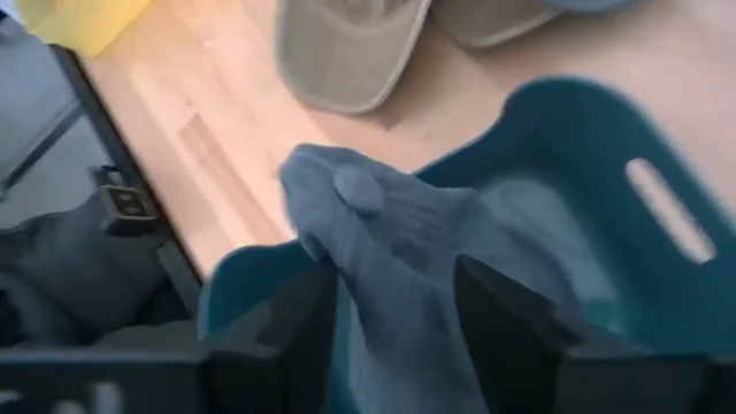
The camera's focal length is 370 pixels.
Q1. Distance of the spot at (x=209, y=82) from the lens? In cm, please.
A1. Depth: 41.2 centimetres.

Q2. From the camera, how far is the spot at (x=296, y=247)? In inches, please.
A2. Roughly 10.6 inches from the viewpoint.

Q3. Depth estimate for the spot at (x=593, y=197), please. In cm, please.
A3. That's 25.3 centimetres.

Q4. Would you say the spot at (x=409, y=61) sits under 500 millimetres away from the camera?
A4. Yes.

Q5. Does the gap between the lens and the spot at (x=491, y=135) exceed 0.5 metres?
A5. No.

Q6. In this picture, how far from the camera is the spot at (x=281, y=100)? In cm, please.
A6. Approximately 37.8 centimetres.

